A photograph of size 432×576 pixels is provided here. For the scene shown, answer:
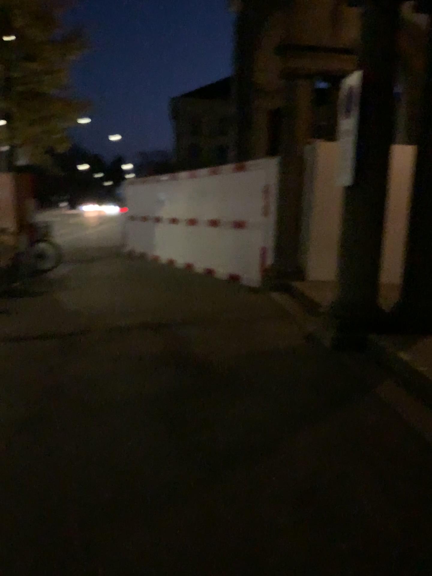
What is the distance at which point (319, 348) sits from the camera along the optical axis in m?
4.65

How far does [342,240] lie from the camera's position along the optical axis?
467 cm

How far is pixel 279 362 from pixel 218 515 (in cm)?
224

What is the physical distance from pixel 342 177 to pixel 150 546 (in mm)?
3656

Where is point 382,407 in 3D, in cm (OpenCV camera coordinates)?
(116, 87, 336)

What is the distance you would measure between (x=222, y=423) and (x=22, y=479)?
1.21m

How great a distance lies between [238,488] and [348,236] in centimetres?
293

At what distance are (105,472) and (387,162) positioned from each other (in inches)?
145

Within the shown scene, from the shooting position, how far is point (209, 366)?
4.16 m

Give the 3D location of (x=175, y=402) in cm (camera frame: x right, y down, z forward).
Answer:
(-28, 84, 339)

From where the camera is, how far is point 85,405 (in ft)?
10.9

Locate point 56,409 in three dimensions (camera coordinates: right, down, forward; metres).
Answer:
(-1.07, 0.86, 3.26)

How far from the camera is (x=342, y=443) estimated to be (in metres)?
2.84

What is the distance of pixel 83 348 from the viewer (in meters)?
4.64

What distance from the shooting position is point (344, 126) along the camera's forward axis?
178 inches

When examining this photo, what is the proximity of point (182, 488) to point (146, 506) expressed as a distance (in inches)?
8.5

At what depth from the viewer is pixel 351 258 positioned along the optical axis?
4652mm

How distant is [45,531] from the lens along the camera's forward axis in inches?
80.0
